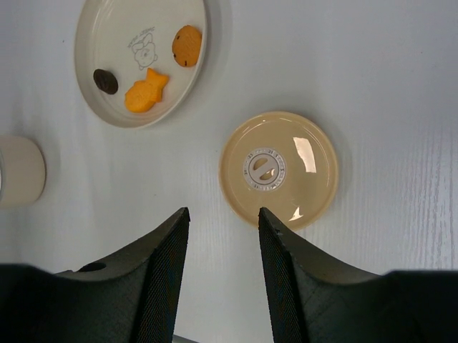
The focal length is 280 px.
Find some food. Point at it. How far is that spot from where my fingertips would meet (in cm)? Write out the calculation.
Where the fingertips would meet: pixel (221, 211), depth ≈ 14.9 cm
Food: pixel (187, 44), depth ≈ 30.3 cm
Ahead = object depth − fingertip depth = 30.3 − 14.9 = 15.4 cm
Right of the fingertips ≈ -4.2 cm
Down from the fingertips ≈ -16.1 cm
Total distance = √(ahead² + right² + down²) = √(15.4² + (-4.2)² + (-16.1)²) = 22.7 cm
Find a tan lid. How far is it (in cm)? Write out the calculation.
Pixel: (279, 167)
Opposite edges: (219, 164), (338, 174)
Span in the image = √((338 − 219)² + (174 − 164)²) = 119 px
Actual span ≈ 11.5 cm
Depth = focal length × actual span / span in the image = 280 × 11.5 / 119 = 27.1 cm
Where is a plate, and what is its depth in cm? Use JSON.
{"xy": [124, 36], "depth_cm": 35.0}
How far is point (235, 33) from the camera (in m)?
0.290
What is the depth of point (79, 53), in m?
0.362
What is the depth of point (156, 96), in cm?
32.2
